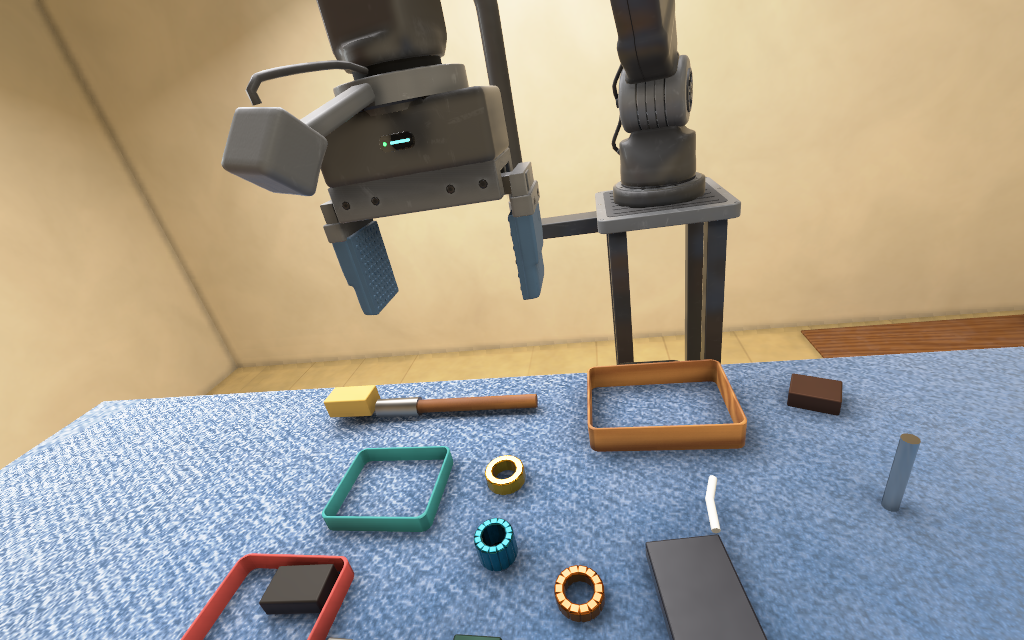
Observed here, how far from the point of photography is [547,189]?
177.6cm

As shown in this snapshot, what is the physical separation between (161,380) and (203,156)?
105.1 centimetres

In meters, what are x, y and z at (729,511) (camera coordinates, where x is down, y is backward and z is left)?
(0.171, -0.393, -0.195)

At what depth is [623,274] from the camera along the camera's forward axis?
663 mm

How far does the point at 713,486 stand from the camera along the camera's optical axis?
1.283 ft

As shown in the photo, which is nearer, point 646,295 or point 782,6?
point 782,6

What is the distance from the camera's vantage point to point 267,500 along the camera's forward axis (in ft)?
1.657

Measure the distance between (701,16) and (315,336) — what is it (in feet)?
7.071

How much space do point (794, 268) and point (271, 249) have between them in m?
2.317

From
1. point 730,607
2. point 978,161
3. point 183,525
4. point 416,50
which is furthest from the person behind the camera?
point 978,161

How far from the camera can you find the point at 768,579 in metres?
0.337

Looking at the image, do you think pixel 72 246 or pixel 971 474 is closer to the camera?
pixel 971 474

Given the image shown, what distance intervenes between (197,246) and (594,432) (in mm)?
2382

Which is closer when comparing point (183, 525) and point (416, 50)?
point (416, 50)

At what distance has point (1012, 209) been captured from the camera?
1.574 m

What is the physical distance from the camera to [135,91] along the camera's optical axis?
183.1cm

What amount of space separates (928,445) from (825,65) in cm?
155.5

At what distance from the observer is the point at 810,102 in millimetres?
1510

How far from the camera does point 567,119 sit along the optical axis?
1.645m

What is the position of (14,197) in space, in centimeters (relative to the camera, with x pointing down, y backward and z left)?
(-44.5, -159.6, 180.7)

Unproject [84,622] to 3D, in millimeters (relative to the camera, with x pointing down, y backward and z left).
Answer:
(280, -407, 396)

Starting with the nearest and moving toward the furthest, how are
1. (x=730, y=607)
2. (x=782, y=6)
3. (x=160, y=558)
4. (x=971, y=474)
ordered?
(x=730, y=607), (x=971, y=474), (x=160, y=558), (x=782, y=6)

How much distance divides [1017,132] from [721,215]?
1727 millimetres
